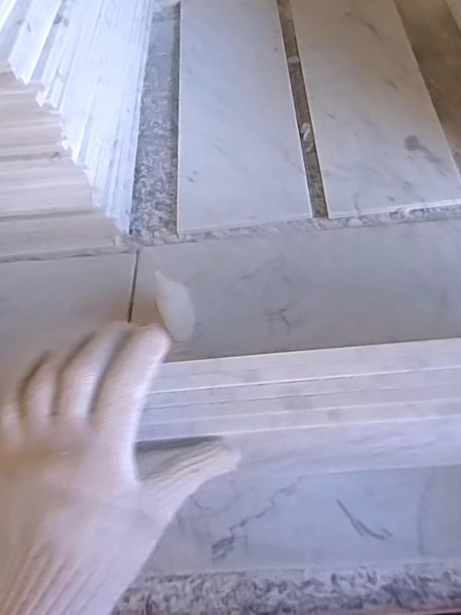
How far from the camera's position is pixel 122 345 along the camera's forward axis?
31.8 centimetres

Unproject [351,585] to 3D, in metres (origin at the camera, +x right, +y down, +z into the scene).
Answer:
(0.093, 0.206, 0.419)

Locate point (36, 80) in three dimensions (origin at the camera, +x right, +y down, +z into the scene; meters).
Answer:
(-0.146, -0.172, 0.385)

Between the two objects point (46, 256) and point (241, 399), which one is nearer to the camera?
point (241, 399)

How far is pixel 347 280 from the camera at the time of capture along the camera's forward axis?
0.517 m

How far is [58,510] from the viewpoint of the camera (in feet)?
0.917

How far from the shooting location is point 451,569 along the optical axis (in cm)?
41.0

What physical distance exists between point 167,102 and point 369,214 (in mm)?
333

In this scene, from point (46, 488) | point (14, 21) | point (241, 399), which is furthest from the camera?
point (14, 21)

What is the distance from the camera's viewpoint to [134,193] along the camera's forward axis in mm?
625

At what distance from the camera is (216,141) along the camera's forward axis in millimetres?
630

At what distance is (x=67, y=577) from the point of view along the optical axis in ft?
0.908

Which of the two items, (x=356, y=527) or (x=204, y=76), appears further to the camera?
(x=204, y=76)

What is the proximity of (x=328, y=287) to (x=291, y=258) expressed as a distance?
0.050m

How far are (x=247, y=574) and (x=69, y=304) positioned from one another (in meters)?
0.306

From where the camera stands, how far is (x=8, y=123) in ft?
1.412

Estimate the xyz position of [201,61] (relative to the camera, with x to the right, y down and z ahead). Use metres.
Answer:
(-0.042, -0.352, 0.709)

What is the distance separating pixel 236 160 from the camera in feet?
2.024

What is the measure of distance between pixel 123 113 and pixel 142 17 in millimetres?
203

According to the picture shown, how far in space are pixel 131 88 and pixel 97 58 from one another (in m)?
0.122

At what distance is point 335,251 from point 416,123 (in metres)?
0.215

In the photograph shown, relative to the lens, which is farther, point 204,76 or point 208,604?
point 204,76

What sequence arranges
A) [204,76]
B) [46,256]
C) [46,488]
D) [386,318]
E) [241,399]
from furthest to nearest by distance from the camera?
[204,76] → [46,256] → [386,318] → [241,399] → [46,488]
